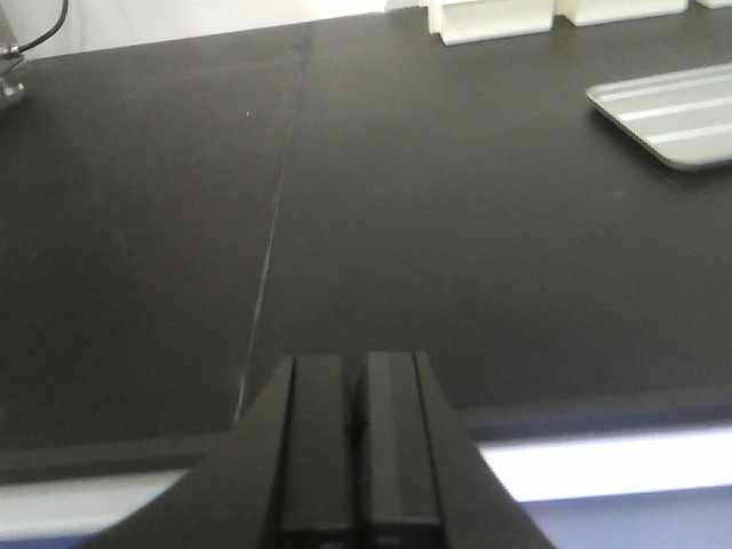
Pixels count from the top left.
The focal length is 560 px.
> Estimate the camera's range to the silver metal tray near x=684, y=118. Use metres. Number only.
0.456
